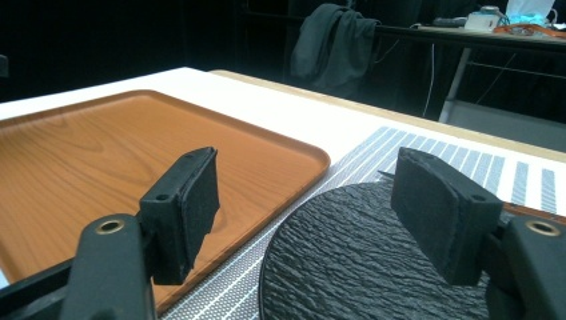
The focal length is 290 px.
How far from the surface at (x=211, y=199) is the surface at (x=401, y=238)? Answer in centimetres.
Just about 16.9 centimetres.
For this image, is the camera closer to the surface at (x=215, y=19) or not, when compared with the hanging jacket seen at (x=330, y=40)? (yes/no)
no
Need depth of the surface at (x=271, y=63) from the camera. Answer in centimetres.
Roughly 154.3 centimetres.
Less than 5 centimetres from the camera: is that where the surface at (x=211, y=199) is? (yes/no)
no
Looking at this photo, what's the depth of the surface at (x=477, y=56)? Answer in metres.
It's 1.410 metres away.
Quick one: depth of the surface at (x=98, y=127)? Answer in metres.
I'd say 0.384 metres.
